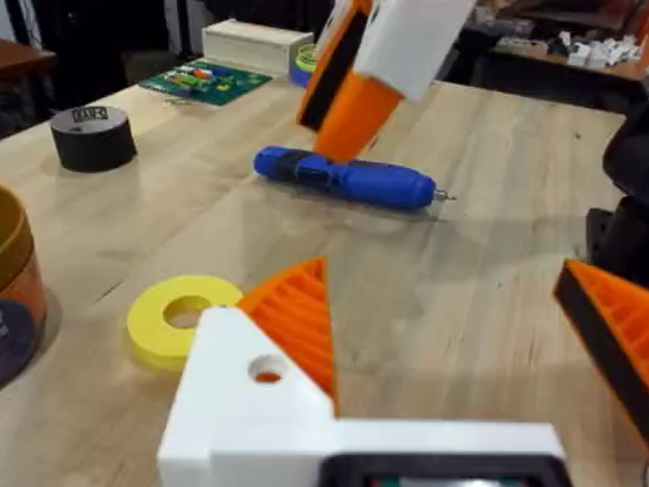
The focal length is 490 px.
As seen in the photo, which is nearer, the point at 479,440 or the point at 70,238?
the point at 479,440

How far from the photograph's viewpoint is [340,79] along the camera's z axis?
25.7cm

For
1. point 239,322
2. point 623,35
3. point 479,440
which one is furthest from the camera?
point 623,35

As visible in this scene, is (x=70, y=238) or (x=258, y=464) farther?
(x=70, y=238)

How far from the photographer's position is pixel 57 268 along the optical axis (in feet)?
1.417

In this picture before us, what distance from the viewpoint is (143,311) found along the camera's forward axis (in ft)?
1.224

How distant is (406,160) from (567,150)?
25.1 cm

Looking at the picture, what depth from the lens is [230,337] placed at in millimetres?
141

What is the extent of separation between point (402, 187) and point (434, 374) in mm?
220

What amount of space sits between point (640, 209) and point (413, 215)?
21.2 centimetres

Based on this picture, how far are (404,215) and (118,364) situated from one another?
0.323m

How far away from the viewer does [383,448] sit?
9.6cm

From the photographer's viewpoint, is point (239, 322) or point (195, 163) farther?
point (195, 163)

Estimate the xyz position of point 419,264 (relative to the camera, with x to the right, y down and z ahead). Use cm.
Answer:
(9.1, 2.0, 46.7)

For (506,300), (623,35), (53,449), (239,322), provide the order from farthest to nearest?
(623,35) > (506,300) > (53,449) > (239,322)

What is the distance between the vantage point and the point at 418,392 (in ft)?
1.134

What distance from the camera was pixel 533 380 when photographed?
1.182 ft

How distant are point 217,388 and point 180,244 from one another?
36.6 cm

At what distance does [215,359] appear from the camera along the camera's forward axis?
133mm

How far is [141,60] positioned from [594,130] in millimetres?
2032

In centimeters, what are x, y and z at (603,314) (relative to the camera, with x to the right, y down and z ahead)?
(9.6, 2.4, 16.8)

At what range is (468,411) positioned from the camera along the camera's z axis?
33.6 centimetres

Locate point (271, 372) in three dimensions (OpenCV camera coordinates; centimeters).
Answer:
(-1.5, 3.6, 13.6)
